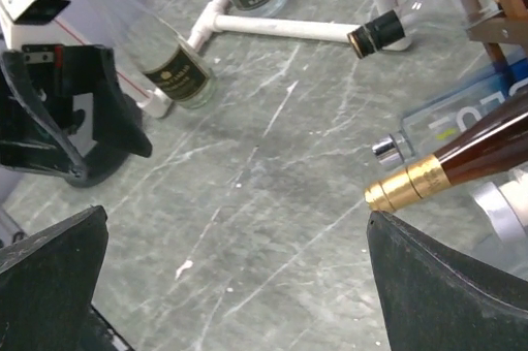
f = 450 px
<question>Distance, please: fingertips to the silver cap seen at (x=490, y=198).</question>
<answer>approx. 6 in</answer>
